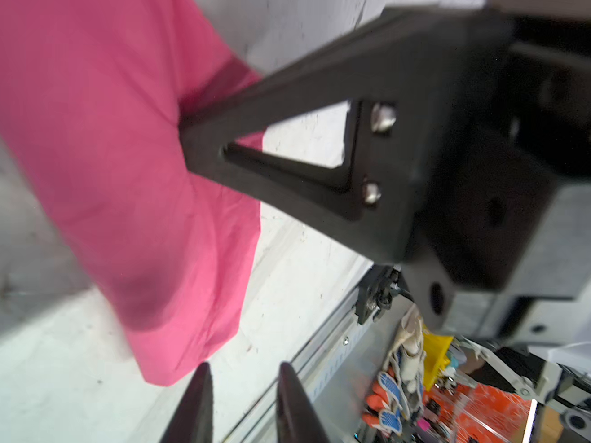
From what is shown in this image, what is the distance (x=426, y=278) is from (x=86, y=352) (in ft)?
0.39

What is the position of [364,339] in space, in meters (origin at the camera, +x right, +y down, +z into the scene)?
(0.096, 0.159, 0.468)

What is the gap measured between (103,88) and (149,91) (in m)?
0.01

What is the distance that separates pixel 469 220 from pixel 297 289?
160 millimetres

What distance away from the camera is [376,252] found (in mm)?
105

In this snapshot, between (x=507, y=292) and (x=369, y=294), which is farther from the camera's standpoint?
(x=369, y=294)

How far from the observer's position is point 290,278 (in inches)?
8.44

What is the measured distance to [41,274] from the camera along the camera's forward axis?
0.08 meters

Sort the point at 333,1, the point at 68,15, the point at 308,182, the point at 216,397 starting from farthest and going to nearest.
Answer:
the point at 216,397 > the point at 333,1 > the point at 308,182 > the point at 68,15

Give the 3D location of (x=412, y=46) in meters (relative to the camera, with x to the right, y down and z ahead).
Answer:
(0.026, -0.038, 0.073)

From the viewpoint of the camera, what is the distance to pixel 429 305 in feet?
0.29

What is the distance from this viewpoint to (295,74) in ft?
0.28

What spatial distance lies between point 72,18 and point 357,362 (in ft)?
1.69

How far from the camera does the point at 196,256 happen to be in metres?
0.11

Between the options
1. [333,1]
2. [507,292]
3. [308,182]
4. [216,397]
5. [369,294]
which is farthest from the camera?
[369,294]

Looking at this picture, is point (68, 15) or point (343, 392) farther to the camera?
point (343, 392)

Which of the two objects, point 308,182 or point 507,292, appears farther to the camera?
point 308,182

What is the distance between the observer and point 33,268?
7.9cm

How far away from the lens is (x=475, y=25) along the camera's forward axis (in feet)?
0.23

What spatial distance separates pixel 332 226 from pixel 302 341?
19.7cm

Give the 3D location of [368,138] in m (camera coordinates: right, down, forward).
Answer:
(0.020, -0.023, 0.091)

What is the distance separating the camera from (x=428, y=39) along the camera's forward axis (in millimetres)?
72

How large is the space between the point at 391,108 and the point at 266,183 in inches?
1.72
